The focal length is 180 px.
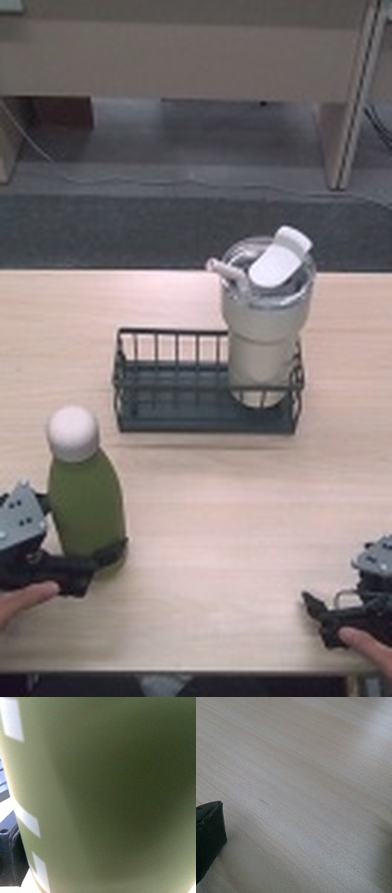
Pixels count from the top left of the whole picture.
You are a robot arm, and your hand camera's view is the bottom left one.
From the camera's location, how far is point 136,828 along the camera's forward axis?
0.141ft

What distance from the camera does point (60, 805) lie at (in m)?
0.04

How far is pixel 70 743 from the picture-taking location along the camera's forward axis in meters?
0.03

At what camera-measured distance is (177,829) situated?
45 mm

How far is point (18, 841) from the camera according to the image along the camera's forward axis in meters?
0.07

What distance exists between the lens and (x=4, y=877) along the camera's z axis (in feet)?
0.23

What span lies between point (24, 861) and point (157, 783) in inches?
2.66

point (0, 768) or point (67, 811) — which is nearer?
point (67, 811)

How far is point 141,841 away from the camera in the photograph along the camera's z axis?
0.05m

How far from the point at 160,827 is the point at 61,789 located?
0.03 m

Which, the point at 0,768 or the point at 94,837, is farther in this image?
the point at 0,768

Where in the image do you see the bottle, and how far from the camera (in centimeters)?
(130, 790), 3.8 centimeters

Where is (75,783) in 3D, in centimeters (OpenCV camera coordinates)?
(-0.5, -0.3, 3.8)

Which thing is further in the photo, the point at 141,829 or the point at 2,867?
the point at 2,867

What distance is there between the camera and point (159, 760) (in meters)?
0.04

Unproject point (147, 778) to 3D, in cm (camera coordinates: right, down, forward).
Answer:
(1.0, -0.3, 3.7)

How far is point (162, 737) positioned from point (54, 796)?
2.6 cm

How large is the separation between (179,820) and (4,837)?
2.37 inches
